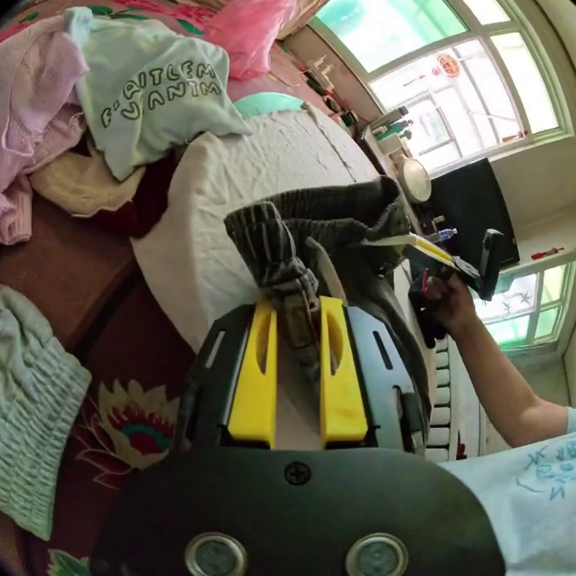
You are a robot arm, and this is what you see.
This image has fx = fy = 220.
the surface at (375, 109) z-depth (centimetres)	142.0
closer one (the surface at (445, 407), the surface at (403, 278))	surface at (403, 278)
further back: the surface at (347, 175) or the surface at (249, 196)	surface at (347, 175)
measured depth of the surface at (446, 384) (centimetres)	127.4
estimated 3D distance, the surface at (445, 407) to the surface at (249, 196) (centimetres)	172.1
the surface at (133, 227) depth (centimetres)	26.6
